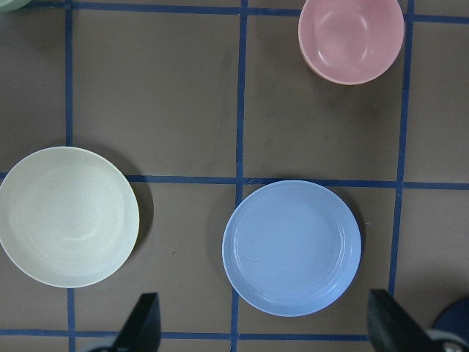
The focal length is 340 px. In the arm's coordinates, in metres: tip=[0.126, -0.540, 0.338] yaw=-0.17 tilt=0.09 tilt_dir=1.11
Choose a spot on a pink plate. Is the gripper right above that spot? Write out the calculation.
Pink plate: pixel (350, 38)
Where the gripper would land: (239, 209)
Offset right in the image ≈ 0.160 m
Offset up in the image ≈ 0.238 m
Image right, in the arm's axes = (cos(yaw), sin(yaw)) = (cos(-0.17), sin(-0.17)) = (0.986, -0.169)
Image up, in the arm's axes = (-sin(yaw), cos(yaw)) = (0.169, 0.986)
Move = offset right × image right + offset up × image up = 0.160 × (0.986, -0.169) + 0.238 × (0.169, 0.986) = (0.198, 0.208) m
Goal = tip + move = (0.126, -0.540) + (0.198, 0.208) = (0.324, -0.332) m
Distance to move = √(0.198² + 0.208²) = 0.287 m
Lined up (within 0.02 m)? 0.287 ≥ 0.02, so no
